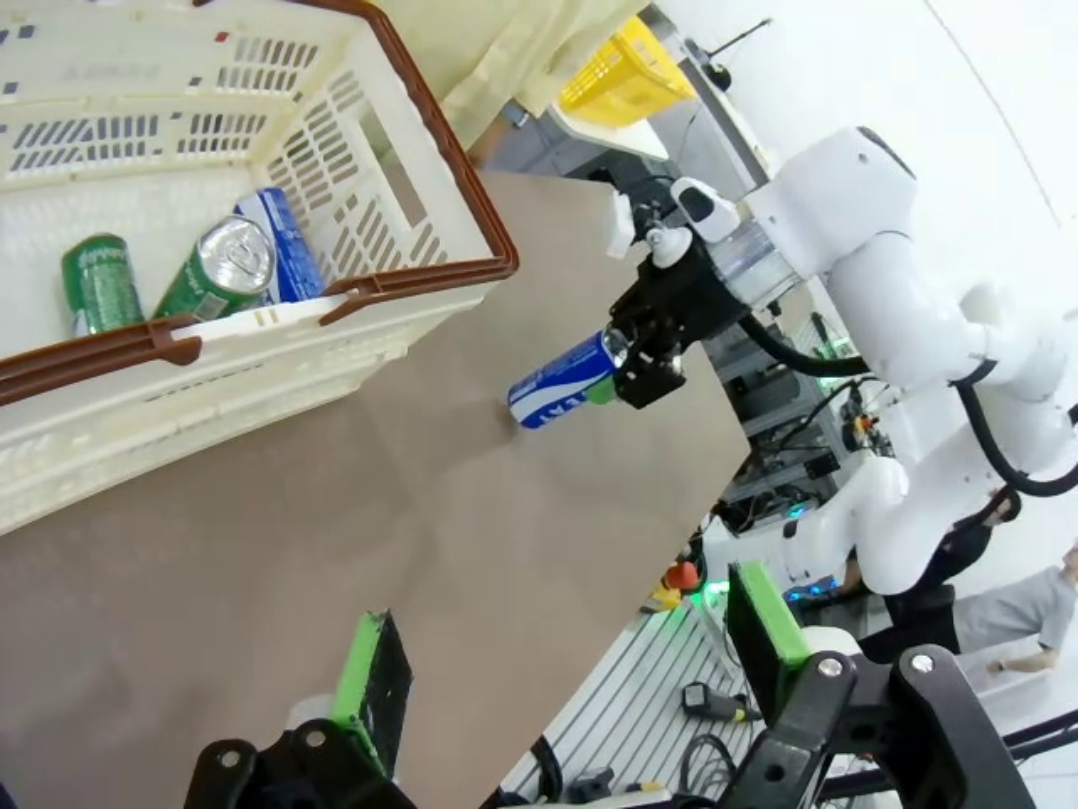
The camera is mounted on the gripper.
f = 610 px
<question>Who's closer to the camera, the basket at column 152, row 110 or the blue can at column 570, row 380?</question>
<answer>The closer one is the basket.</answer>
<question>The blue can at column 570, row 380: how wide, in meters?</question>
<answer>I'd say 0.046 meters.</answer>
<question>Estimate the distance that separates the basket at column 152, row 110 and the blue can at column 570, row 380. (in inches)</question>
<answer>The distance is about 16.5 inches.</answer>
